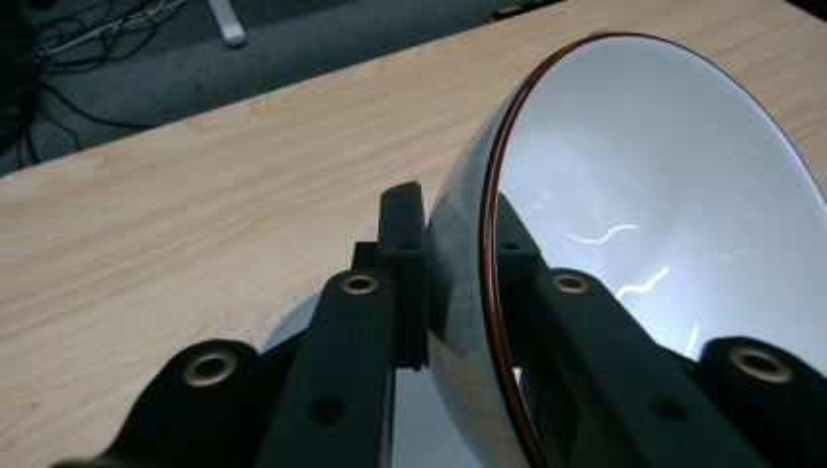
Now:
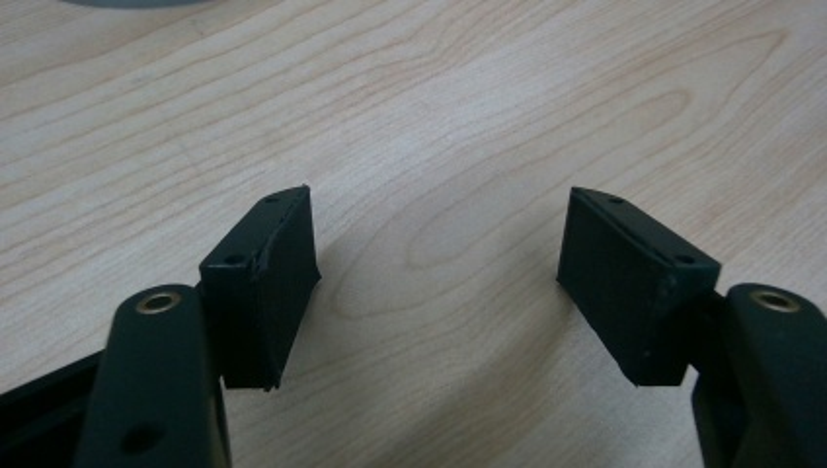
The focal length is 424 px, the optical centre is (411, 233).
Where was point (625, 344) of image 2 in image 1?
on the gripper
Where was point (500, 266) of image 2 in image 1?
out of view
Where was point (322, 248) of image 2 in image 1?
out of view
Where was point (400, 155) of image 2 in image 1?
out of view
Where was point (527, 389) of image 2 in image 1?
out of view
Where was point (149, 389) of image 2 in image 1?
on the gripper
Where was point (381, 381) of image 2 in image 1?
out of view
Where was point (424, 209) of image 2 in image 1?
out of view
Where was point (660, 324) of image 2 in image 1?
on the gripper
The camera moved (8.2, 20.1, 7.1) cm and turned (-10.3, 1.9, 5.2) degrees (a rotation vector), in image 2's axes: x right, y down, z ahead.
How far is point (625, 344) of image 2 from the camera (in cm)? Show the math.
Match in image 1: it moves with the camera, so can't triangulate
Depth by eye ≈ 7.6 cm
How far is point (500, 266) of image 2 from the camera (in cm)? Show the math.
Match in image 1: out of view, so can't triangulate
Depth by eye ≈ 10.7 cm
